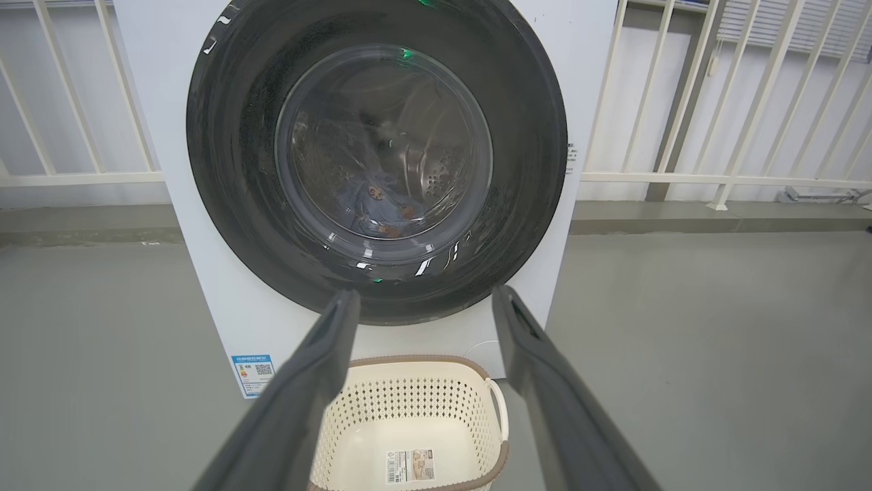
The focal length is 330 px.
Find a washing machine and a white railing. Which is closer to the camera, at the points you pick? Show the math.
Washing machine: at (368, 123), depth ≈ 45.0 cm
White railing: at (734, 174), depth ≈ 143.9 cm
Compare the depths: 45.0 < 143.9
Answer: washing machine
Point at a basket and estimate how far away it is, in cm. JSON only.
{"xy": [413, 435], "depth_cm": 56.5}
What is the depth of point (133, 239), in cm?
113.9
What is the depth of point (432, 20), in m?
0.35
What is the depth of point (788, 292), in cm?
97.0
